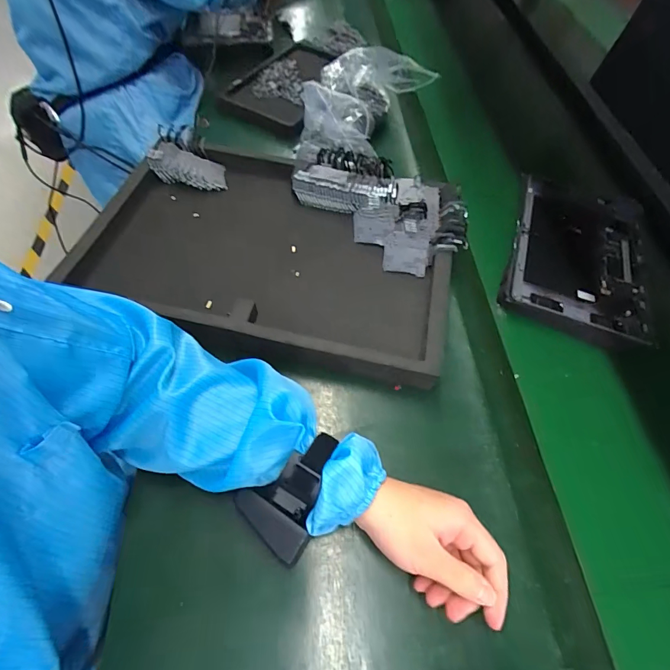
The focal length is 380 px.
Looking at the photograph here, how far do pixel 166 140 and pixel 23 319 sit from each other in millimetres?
413

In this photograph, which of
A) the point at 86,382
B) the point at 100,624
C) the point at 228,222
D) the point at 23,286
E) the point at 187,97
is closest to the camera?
the point at 23,286

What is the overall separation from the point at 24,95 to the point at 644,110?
1196 mm

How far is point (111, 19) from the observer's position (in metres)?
0.65

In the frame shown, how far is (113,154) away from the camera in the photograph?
0.79 meters

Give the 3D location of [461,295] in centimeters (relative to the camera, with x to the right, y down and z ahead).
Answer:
(15.2, -4.8, 46.3)

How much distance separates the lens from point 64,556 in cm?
28.2

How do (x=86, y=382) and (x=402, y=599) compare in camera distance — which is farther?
(x=402, y=599)

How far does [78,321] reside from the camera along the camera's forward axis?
0.26 meters

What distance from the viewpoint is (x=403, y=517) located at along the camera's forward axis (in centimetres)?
28.7

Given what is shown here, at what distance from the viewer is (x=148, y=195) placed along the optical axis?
52.7 cm

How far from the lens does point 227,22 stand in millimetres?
725

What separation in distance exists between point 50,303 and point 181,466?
0.16 metres

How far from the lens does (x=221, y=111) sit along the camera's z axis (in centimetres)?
65.5

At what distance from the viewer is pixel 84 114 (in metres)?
0.74

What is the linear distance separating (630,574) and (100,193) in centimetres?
107.8

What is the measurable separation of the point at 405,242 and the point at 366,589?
361 millimetres

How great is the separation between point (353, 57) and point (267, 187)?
13.16 inches

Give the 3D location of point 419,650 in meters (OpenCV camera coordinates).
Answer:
(0.066, 0.245, 0.298)

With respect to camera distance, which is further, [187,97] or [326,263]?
[187,97]

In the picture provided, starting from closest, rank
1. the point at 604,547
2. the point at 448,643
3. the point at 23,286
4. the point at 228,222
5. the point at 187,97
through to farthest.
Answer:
1. the point at 23,286
2. the point at 448,643
3. the point at 604,547
4. the point at 228,222
5. the point at 187,97

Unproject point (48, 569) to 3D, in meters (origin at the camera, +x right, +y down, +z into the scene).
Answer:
(-0.204, 0.167, 0.273)

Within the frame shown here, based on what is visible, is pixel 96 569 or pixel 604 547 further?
pixel 604 547
